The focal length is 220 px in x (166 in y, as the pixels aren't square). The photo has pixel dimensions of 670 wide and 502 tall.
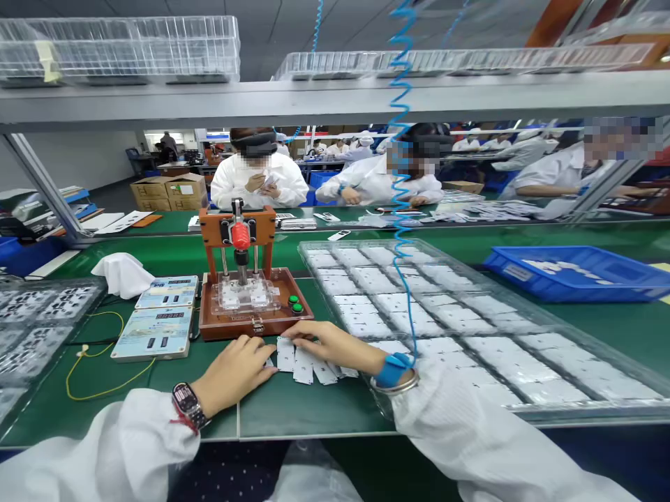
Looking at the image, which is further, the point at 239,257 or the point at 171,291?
the point at 171,291

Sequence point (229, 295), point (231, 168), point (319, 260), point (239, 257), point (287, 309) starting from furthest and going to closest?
point (231, 168), point (319, 260), point (287, 309), point (229, 295), point (239, 257)

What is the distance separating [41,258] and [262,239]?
34.29 inches

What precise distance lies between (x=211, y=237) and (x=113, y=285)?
290 mm

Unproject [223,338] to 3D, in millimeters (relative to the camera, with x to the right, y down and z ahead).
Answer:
(-193, 212, 355)

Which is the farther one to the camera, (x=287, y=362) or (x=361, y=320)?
(x=361, y=320)

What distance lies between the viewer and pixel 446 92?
44.0 cm

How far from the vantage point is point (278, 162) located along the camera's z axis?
39.67 inches

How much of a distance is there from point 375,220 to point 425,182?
0.615 meters

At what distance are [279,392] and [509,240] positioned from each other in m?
2.280

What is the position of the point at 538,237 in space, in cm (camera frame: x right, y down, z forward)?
(88.9, -9.0, 149.4)

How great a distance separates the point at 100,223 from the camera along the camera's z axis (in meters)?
0.685

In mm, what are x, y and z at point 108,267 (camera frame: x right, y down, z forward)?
(-448, 47, 315)

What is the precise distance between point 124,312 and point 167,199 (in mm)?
1849

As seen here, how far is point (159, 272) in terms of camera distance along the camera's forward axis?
34.19 inches

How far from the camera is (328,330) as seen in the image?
13.33 inches

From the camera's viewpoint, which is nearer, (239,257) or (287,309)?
(239,257)

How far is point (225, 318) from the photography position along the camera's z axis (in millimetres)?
355

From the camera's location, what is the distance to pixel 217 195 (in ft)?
3.117

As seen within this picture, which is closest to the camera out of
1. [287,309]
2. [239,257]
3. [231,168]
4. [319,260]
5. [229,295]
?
[239,257]

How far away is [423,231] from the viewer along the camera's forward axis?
170.1cm

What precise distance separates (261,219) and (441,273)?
0.529m

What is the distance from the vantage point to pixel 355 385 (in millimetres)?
360
